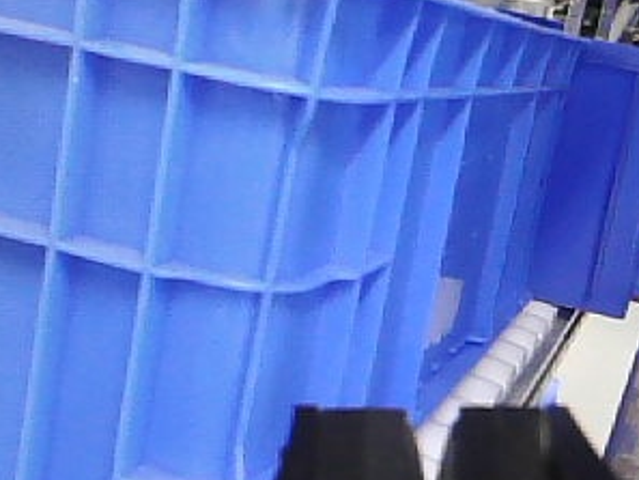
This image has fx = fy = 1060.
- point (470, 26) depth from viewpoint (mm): 318
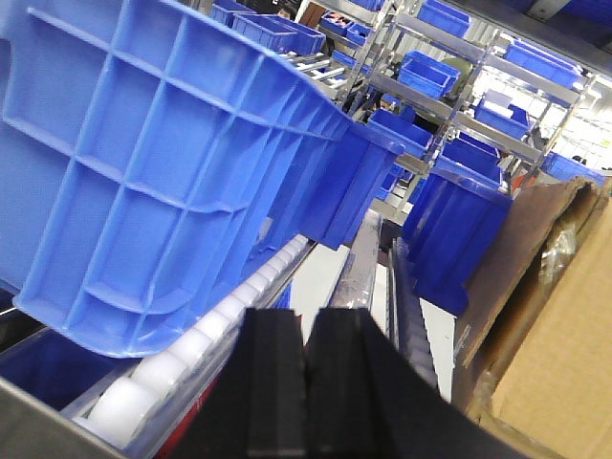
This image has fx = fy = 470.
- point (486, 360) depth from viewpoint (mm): 322
